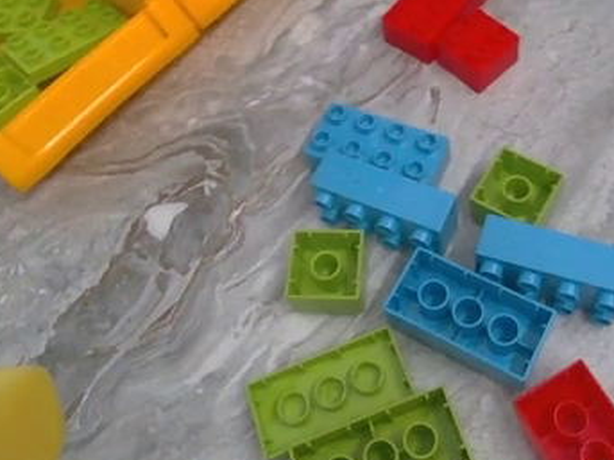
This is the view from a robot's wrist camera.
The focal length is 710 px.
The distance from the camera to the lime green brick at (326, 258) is 0.308 m.
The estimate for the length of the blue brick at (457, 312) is 0.063 m.
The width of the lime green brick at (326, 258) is 0.033 m.
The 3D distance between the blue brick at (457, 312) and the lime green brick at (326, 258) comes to 0.062 m.
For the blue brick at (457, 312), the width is 0.034 m.
